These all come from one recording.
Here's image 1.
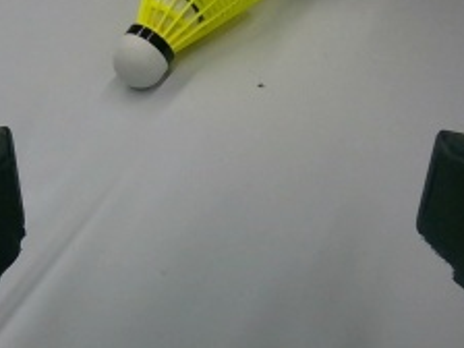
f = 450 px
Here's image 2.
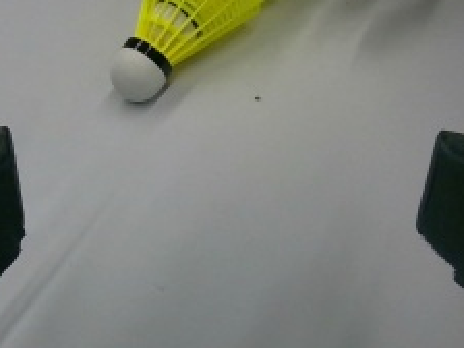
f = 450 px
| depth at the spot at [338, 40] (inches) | 9.4 |
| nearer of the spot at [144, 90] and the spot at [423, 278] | spot at [423, 278] |
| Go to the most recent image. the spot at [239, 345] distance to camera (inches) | 5.8 |
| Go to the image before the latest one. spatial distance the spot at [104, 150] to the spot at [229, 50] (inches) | 3.4 |
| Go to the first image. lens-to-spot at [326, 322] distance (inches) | 5.8 |
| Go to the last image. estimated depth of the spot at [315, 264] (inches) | 6.4 |
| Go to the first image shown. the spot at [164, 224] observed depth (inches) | 6.9 |
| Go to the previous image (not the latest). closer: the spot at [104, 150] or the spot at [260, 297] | spot at [260, 297] |
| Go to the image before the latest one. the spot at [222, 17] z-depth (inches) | 9.0 |
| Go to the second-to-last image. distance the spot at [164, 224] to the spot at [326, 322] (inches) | 2.7 |
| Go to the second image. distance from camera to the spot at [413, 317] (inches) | 5.8 |
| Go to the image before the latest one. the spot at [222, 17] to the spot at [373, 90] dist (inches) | 3.3 |
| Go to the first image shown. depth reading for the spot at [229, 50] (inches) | 9.3 |
